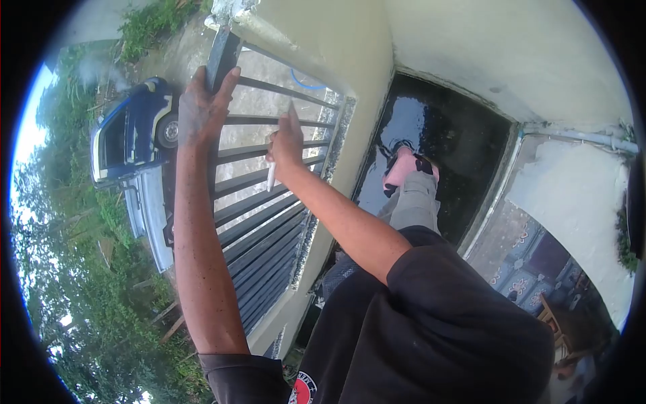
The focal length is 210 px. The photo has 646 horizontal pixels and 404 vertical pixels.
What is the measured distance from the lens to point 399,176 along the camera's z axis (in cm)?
117.4

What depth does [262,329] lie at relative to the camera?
0.877 metres

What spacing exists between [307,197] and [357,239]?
10.8cm

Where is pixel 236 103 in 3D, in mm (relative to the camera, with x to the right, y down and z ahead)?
(-1261, -1397, 2412)

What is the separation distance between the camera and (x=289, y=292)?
1126 mm

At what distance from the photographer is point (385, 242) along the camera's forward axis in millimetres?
313

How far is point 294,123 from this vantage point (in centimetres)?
37.9

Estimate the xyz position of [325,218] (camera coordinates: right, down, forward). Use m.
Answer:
(-0.005, 0.022, 0.345)

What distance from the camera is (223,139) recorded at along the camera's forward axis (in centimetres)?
275.1

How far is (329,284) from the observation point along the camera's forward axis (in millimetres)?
428

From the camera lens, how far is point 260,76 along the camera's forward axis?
217.0cm

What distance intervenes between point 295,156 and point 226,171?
298.5 cm

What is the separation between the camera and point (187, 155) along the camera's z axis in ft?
0.672

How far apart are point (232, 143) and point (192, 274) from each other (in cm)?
288.2

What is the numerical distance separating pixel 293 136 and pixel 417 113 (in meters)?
1.235

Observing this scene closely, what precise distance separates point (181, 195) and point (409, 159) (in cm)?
116.0

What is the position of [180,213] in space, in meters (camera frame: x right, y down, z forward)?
(-0.175, 0.010, 0.199)

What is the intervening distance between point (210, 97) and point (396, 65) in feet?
4.238
